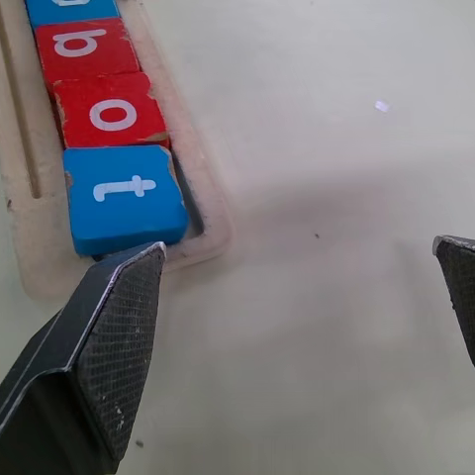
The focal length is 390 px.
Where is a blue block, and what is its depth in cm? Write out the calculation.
Location: (123, 193)
Edge pixels: (69, 203), (179, 191)
Apparent size = sqrt((179 - 69)^2 + (203 - 191)^2) = 111 px
Actual size: about 3.0 cm
Distance = focal length * actual size / apparent size = 390 * 3.0 / 111 = 10.5 cm
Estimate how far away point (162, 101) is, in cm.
13.7
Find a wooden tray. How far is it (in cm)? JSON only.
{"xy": [27, 136], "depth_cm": 12.0}
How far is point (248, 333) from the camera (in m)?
0.109
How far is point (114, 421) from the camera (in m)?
0.067
